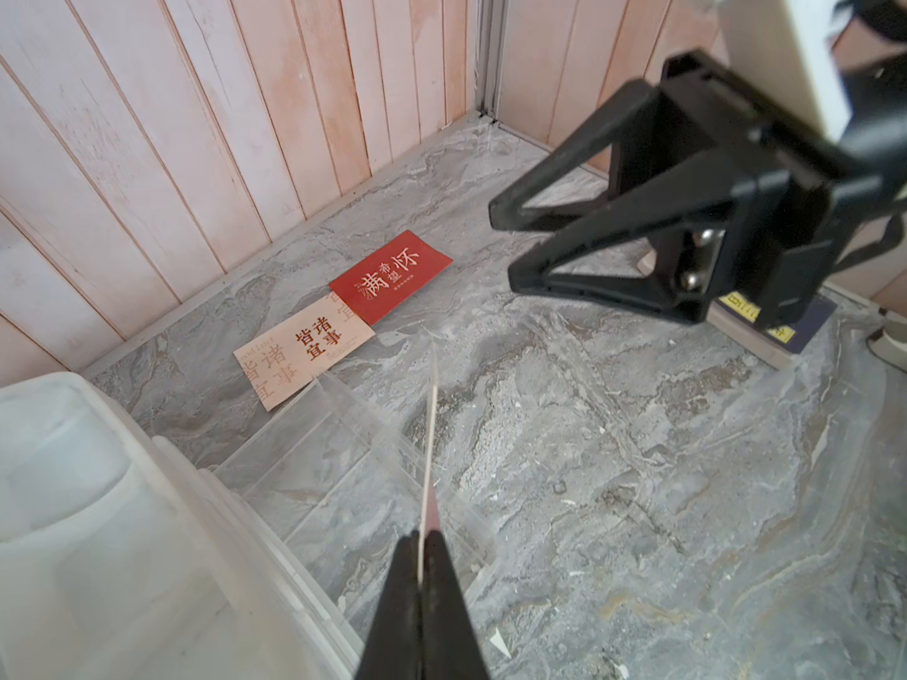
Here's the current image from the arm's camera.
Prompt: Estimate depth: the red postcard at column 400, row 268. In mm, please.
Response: around 546 mm

